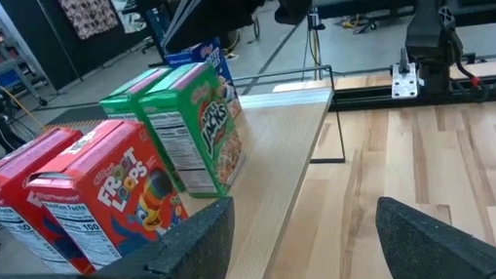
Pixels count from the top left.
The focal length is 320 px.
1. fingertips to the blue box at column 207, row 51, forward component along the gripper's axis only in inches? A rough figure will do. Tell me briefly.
13 inches or so.
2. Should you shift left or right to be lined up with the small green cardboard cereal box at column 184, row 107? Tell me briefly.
Left, no doubt.
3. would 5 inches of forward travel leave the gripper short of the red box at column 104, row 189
no
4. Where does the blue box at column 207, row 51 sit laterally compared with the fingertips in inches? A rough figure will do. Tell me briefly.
4 inches to the left, more or less.
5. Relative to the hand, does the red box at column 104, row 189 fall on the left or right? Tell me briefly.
That's left.
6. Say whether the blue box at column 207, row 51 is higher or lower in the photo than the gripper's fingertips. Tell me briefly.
In the photo, the blue box at column 207, row 51 appears higher than the gripper's fingertips.
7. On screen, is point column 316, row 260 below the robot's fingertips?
Yes.
